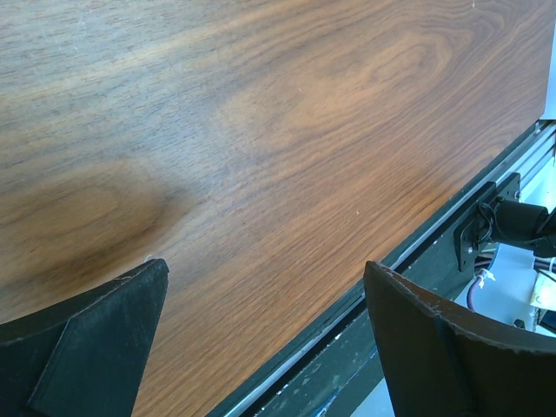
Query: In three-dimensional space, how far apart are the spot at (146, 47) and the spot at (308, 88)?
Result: About 11.1 centimetres.
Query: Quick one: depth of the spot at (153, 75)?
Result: I'd say 17.0 centimetres.
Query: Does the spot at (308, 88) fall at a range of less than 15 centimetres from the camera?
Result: Nope
